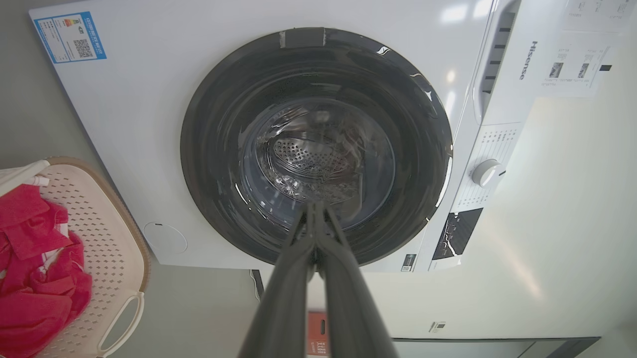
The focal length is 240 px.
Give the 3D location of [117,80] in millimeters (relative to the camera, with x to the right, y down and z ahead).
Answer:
(-353, -194, 426)

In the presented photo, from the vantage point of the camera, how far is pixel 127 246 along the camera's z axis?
46.9 centimetres

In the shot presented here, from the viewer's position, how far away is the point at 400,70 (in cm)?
36.8

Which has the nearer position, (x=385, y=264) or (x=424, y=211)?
(x=424, y=211)

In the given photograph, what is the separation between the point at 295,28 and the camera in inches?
14.30

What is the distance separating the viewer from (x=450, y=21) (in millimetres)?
365

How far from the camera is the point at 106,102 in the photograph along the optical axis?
448mm

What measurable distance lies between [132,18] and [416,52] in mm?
447

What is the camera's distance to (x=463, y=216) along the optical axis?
578 millimetres

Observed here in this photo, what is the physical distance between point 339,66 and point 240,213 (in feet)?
1.156

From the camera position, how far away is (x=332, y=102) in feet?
1.428

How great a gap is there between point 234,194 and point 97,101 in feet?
0.991

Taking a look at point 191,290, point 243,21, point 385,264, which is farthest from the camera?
point 191,290

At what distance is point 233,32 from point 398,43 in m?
0.254

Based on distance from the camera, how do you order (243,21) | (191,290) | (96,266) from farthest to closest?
(191,290), (96,266), (243,21)

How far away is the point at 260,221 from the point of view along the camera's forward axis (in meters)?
0.561

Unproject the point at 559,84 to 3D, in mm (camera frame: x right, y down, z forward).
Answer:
(441, -194, 434)

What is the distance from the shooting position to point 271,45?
359 mm

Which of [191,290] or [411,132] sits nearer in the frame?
[411,132]

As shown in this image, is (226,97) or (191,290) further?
(191,290)

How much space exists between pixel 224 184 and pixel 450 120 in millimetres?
447

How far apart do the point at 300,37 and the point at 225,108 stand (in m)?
0.165

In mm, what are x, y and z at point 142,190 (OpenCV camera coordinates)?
(-394, 0, 551)
